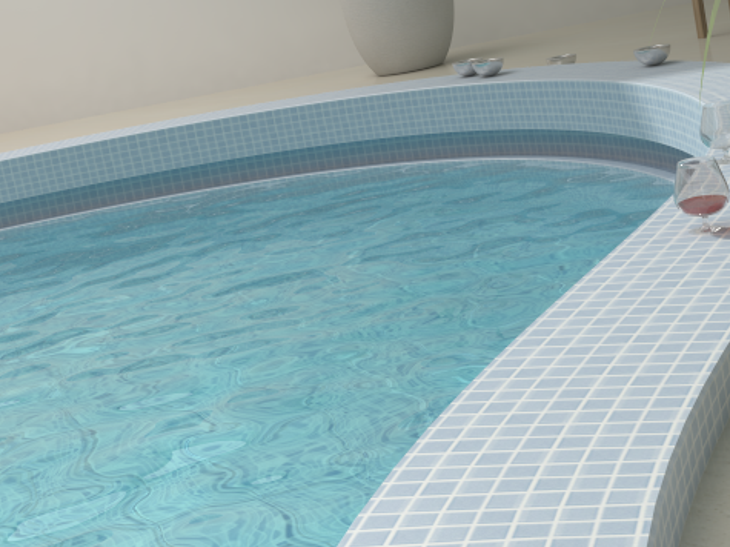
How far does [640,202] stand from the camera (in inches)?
177

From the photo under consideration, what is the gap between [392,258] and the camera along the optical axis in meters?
4.37

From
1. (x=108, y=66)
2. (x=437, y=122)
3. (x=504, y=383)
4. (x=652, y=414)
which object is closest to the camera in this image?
(x=652, y=414)

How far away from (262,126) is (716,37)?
7.14 ft

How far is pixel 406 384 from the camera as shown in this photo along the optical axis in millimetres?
3128

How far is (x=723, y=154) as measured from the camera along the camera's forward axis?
3.26m

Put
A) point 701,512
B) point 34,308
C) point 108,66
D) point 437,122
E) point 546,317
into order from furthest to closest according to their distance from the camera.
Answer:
1. point 108,66
2. point 437,122
3. point 34,308
4. point 546,317
5. point 701,512

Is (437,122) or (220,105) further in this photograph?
(220,105)

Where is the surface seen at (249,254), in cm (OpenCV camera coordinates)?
(-41, -7, 487)

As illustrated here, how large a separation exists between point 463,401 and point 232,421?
127 cm

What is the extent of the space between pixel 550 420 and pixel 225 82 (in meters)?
7.21

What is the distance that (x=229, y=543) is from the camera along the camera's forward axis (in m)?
2.46

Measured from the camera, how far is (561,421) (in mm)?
1784

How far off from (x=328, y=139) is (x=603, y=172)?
1.61 meters

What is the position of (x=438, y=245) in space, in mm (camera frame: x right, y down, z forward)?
(239, -94, 4438)

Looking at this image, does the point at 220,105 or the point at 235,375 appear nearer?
the point at 235,375

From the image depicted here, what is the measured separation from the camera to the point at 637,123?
16.0 feet

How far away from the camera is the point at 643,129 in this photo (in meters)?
4.82

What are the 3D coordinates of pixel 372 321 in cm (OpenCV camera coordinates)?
(2, 13, 369)

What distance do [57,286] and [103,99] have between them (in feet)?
13.4

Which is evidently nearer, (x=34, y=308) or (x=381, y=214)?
(x=34, y=308)

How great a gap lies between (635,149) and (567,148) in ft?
1.50

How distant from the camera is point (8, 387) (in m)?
3.75
